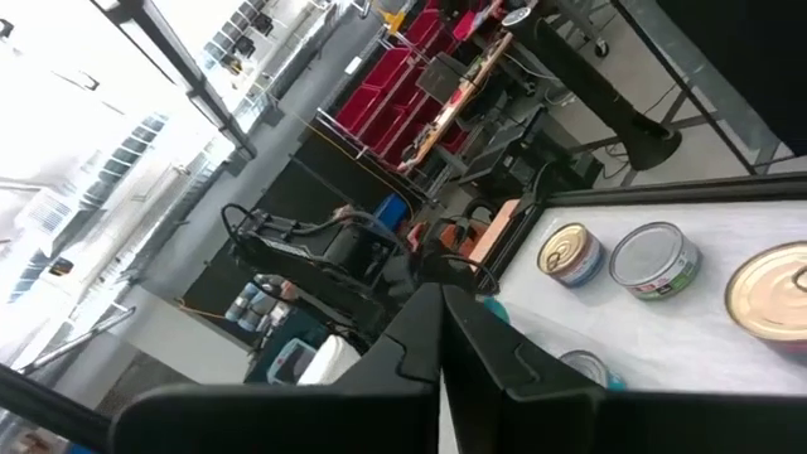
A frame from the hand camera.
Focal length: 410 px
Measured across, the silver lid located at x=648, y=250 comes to 8 centimetres.
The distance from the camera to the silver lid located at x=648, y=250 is 45 centimetres.
